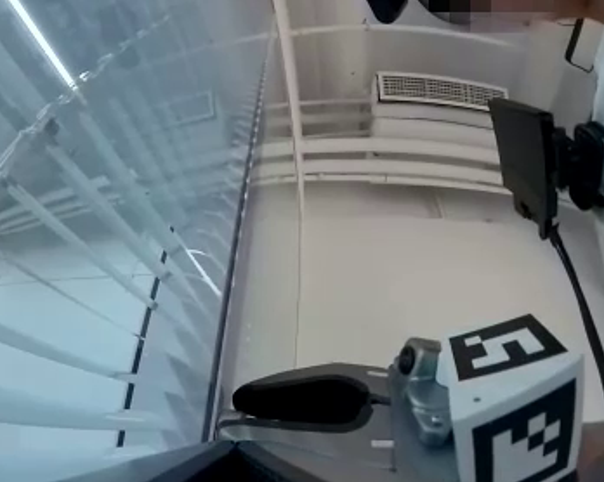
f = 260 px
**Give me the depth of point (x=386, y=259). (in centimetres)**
188.1cm.

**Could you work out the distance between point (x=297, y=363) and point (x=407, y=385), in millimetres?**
I get 1406mm.

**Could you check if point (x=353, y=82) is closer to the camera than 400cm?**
Yes

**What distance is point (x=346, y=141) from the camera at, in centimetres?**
Approximately 167.0cm.

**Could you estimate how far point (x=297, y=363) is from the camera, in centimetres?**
It's 138.9cm away.

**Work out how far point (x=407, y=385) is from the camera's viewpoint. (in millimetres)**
It's roughly 125mm from the lens.

